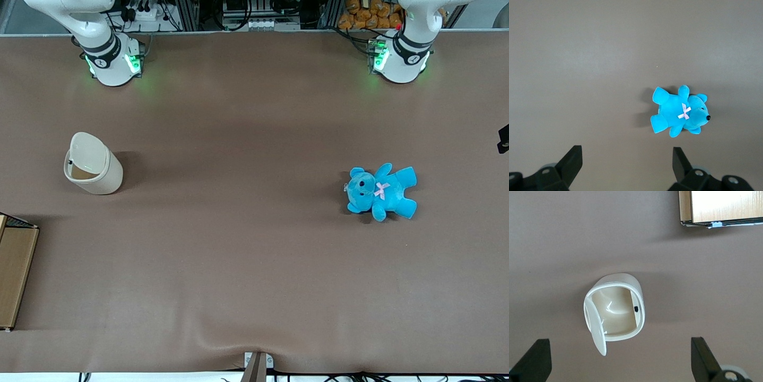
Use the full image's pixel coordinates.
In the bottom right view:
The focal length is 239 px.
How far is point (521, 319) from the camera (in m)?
0.67
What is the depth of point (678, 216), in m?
0.62
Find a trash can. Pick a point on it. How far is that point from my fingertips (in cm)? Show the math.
Where the fingertips would meet: pixel (623, 335), depth ~ 15.5 cm
Trash can: pixel (623, 312), depth ~ 64.9 cm
Forward = object depth - fingertip depth = 64.9 - 15.5 = 49.4 cm
Right of the fingertips ~ -3.0 cm
Down from the fingertips ~ 10.6 cm
Distance = sqrt(forward**2 + right**2 + down**2) = sqrt(49.4**2 + (-3.0)**2 + 10.6**2) = 50.6 cm
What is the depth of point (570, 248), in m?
0.64
